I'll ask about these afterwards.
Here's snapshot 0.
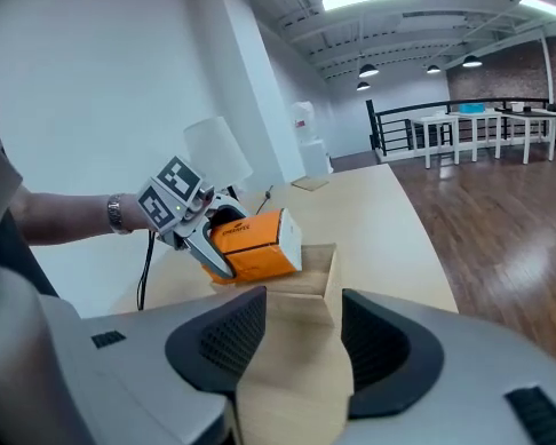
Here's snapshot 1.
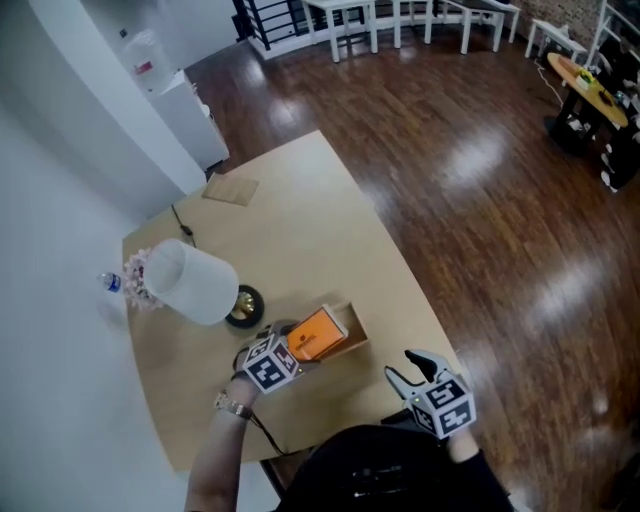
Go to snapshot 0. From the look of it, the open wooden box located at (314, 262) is 1 ft from the camera.
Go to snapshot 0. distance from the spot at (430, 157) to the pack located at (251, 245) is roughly 11 ft
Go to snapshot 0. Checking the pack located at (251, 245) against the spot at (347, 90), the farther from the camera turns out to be the spot at (347, 90).
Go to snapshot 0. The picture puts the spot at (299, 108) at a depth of 5 ft.
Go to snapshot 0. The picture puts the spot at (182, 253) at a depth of 2 ft.
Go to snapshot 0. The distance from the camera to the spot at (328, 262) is 1 ft.
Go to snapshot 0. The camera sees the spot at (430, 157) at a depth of 7 ft.
